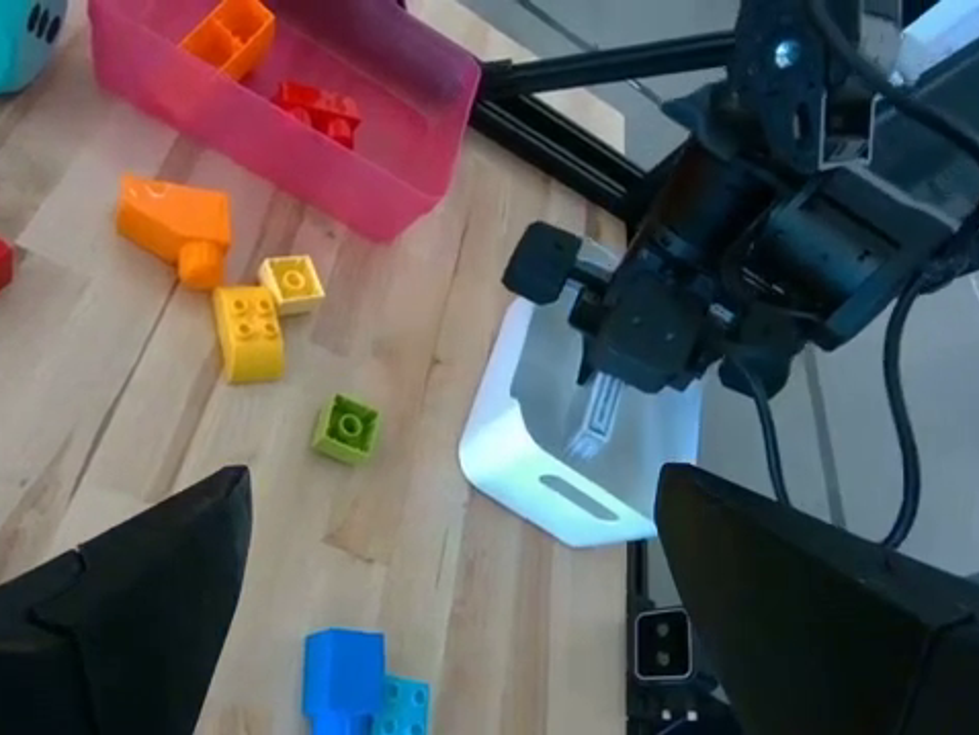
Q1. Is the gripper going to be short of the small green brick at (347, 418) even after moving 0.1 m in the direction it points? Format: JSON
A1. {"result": true}

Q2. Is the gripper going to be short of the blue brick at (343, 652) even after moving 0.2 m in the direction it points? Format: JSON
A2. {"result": false}

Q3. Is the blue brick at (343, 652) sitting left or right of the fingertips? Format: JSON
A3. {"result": "left"}

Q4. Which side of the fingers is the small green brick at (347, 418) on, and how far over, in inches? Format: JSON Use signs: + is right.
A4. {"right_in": -1.7}

